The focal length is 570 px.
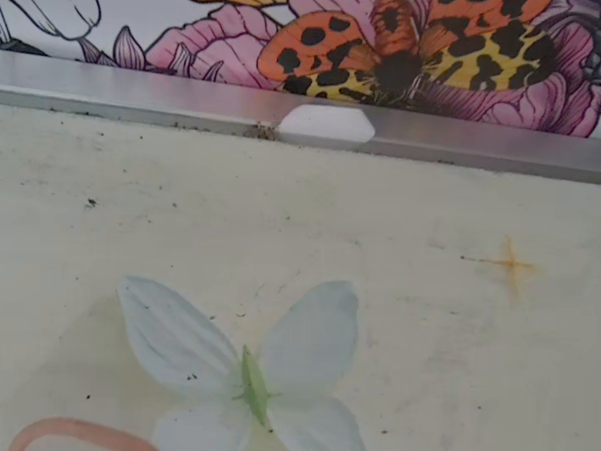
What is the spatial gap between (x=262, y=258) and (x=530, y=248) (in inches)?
5.57

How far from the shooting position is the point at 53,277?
221 millimetres

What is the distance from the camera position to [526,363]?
27.3cm

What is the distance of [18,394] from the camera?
0.647 ft

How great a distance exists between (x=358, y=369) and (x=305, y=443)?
40 mm

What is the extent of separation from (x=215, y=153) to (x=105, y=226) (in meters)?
0.063

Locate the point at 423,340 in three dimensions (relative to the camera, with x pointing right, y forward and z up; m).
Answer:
(0.054, 0.261, -0.051)

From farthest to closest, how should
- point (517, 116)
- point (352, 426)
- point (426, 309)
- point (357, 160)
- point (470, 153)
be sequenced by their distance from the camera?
point (517, 116) > point (470, 153) > point (357, 160) > point (426, 309) > point (352, 426)

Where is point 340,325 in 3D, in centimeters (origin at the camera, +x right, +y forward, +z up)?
(1.6, 25.2, -4.3)

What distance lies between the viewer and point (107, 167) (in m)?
0.251

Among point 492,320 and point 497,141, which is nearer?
point 492,320

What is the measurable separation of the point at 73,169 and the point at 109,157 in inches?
0.67

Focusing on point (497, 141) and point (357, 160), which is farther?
point (497, 141)

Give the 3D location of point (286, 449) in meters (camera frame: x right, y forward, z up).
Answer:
(-0.007, 0.219, -0.085)

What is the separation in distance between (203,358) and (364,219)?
103 mm

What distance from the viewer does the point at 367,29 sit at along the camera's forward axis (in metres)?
0.298

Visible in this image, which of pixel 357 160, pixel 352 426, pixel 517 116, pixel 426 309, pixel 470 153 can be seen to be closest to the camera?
pixel 352 426

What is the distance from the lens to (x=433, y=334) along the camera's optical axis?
0.264 metres

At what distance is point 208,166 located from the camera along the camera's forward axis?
26.8 centimetres

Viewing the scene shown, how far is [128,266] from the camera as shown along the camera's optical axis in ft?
0.765

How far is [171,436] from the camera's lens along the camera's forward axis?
208 mm
